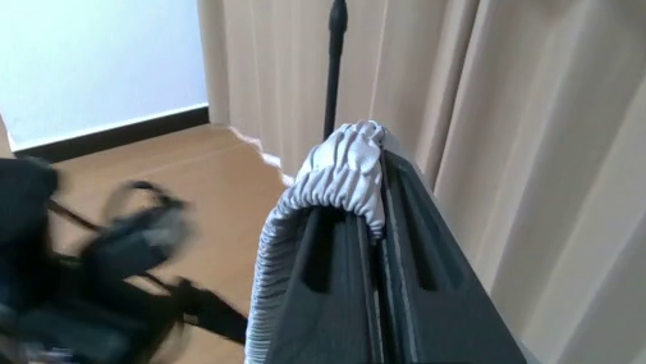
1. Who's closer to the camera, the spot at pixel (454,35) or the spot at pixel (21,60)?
spot at pixel (454,35)
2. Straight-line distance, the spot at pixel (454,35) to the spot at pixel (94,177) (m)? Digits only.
1.59
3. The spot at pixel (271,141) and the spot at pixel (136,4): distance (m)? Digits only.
0.79
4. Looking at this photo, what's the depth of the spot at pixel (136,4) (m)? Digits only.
1.64
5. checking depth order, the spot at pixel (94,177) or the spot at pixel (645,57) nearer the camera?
spot at pixel (645,57)
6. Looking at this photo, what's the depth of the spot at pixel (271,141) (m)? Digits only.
1.49
